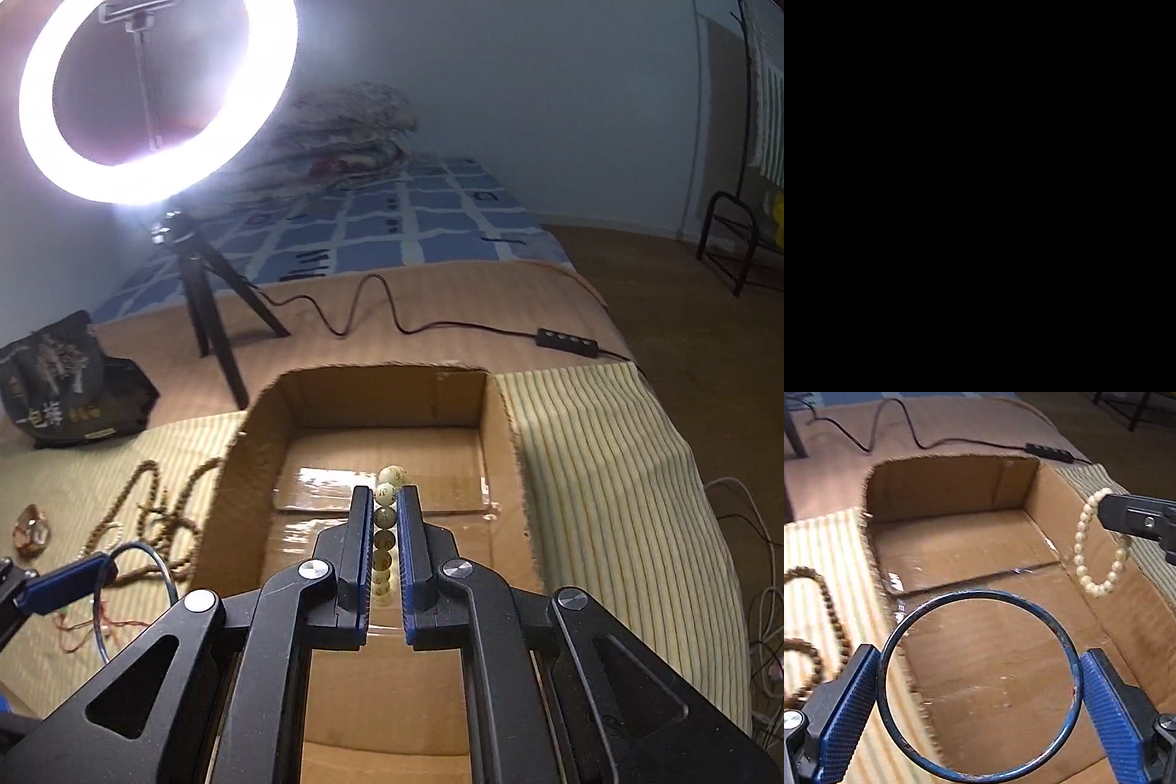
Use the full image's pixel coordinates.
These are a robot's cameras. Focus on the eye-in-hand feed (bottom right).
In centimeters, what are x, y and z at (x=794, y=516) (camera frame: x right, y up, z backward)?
(-17.3, 6.4, -28.3)

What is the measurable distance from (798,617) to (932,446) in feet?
0.89

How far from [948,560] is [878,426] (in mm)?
257

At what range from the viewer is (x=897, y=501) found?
272mm

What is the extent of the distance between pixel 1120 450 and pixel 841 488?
1.34 metres

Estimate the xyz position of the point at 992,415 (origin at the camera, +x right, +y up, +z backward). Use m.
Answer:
(0.020, 0.268, -0.489)

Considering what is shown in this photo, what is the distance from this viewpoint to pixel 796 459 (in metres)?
0.34

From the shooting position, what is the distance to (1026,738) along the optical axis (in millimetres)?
197

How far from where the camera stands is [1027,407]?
0.55 m

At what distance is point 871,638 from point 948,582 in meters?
0.07

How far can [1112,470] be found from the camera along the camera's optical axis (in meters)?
1.18

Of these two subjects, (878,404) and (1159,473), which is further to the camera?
(1159,473)

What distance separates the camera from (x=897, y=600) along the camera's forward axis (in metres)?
0.24

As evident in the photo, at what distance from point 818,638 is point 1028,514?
222mm

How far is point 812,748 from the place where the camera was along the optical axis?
2.70 inches

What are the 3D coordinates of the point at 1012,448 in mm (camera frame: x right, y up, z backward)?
(43, 186, -433)

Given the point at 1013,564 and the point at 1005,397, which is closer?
the point at 1013,564

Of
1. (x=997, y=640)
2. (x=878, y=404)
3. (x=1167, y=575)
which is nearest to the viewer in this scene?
(x=997, y=640)

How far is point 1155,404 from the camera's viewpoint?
1.88 m

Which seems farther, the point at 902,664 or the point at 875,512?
the point at 875,512

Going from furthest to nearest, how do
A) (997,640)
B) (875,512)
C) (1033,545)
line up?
(1033,545), (875,512), (997,640)

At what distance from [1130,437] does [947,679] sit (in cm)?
165.8

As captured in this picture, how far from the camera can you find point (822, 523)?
0.28 metres
